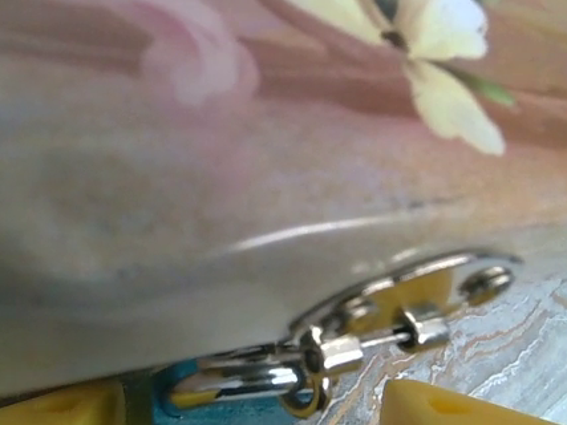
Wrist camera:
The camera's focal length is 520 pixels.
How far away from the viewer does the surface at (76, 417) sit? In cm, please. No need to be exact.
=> 7 centimetres
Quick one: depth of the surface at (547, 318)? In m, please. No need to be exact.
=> 0.17 metres
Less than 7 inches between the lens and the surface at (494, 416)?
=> yes
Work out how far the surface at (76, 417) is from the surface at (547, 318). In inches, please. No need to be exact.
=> 6 inches
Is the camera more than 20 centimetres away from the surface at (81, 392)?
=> no
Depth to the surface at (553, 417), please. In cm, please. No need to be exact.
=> 15 centimetres
